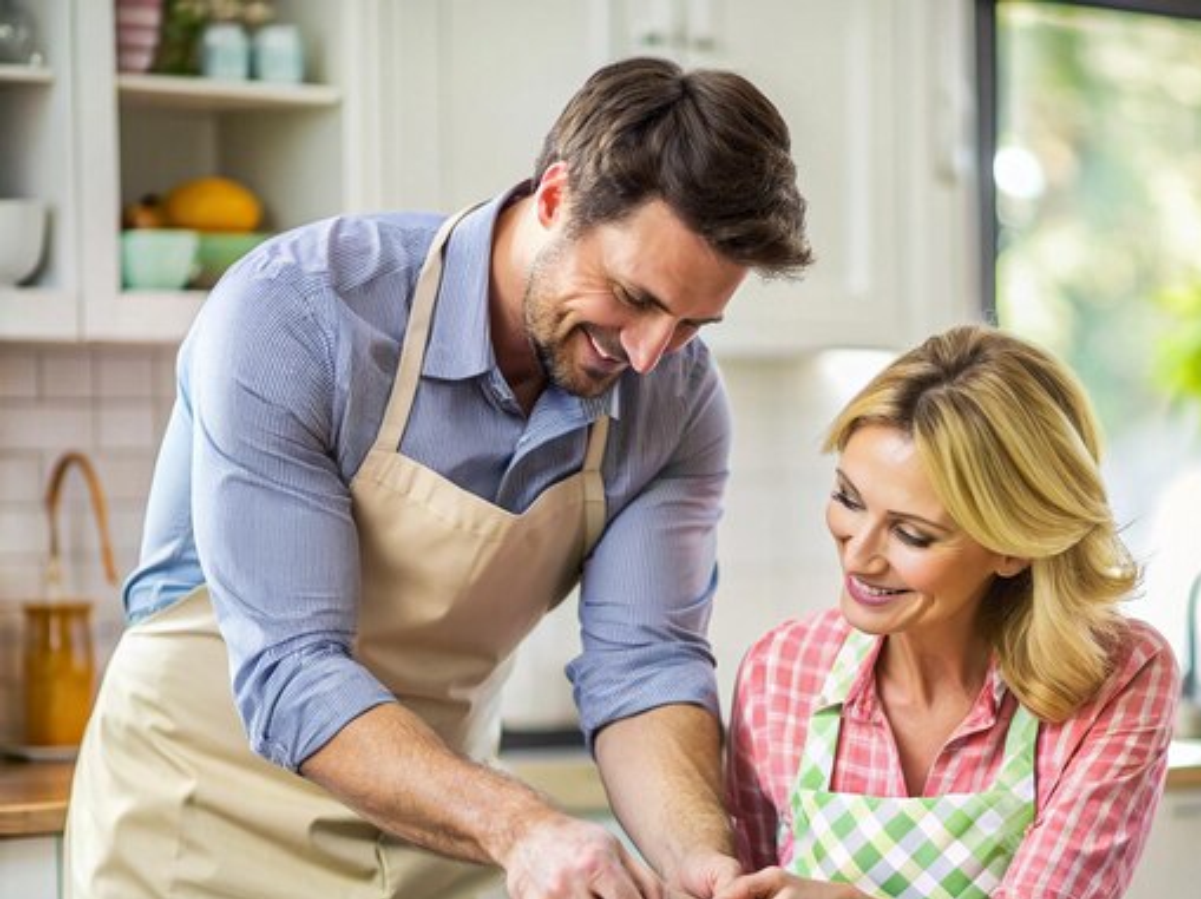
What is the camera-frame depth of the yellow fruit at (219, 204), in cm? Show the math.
Edge pixels: (163, 205), (263, 205)
True size across the view ≈ 15.6 cm
Size in pixels = 263 − 163 = 100 px
Focal length ≈ 2480 px
Depth = focal length × true size ÷ size in pixels = 2480 × 15.6 ÷ 100 = 386.9 cm
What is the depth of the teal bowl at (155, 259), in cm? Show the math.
Edge pixels: (120, 259), (198, 259)
True size across the view ≈ 11.9 cm
Size in pixels = 198 − 120 = 78 px
Depth = focal length × true size ÷ size in pixels = 2480 × 11.9 ÷ 78 = 378.4 cm
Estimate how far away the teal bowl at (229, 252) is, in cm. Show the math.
Edge pixels: (193, 288), (256, 232)
True size across the view ≈ 13.2 cm
Size in pixels = √((256 − 193)² + (288 − 232)²) = 84 px
Depth = focal length × true size ÷ size in pixels = 2480 × 13.2 ÷ 84 = 389.7 cm
